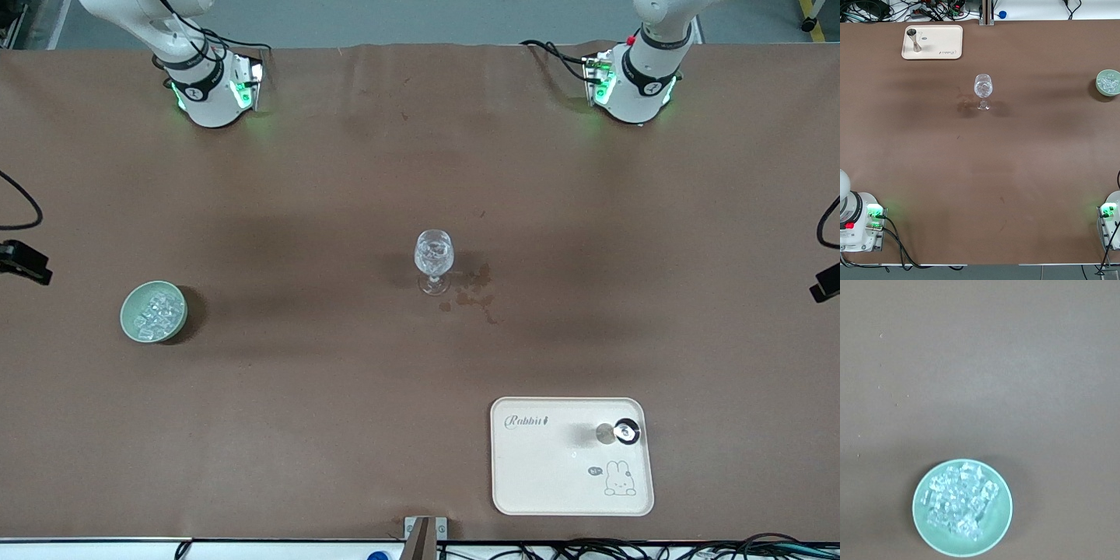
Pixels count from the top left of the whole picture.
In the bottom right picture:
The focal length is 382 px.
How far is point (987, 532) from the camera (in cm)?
54.0
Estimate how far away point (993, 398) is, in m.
0.55
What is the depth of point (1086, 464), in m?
0.56
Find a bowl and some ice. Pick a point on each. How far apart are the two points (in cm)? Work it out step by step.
Bowl: pixel (924, 524), depth ≈ 53.7 cm
Ice: pixel (963, 497), depth ≈ 53.8 cm
Difference in the image plane ≈ 6.7 cm
Depth difference = 53.8 - 53.7 = 0.1 cm
Straight-line distance = sqrt(difference in the image plane^2 + depth difference^2) = sqrt(6.7^2 + 0.1^2) = 6.7 cm
